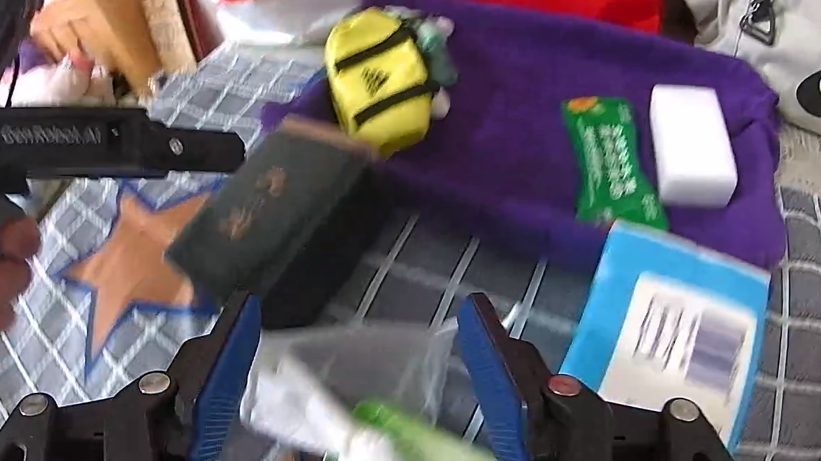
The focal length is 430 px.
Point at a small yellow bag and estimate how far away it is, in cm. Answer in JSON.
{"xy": [378, 87], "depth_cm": 29.3}
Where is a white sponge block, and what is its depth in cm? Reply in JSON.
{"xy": [691, 146], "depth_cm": 20.0}
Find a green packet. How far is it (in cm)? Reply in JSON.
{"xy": [611, 163], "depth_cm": 24.2}
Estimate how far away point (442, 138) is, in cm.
30.4
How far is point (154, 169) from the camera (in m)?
0.148
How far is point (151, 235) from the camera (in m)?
0.328
